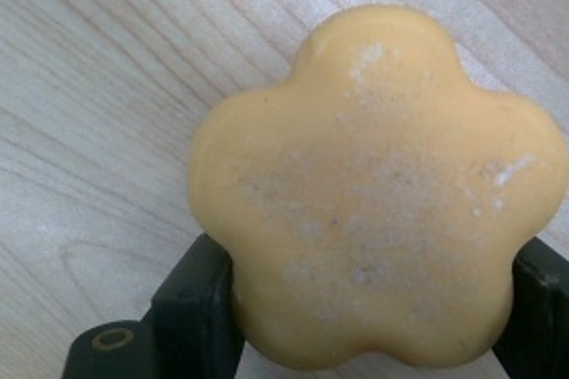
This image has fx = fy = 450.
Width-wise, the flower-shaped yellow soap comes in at 0.06m.
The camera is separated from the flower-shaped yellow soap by 0.07m.
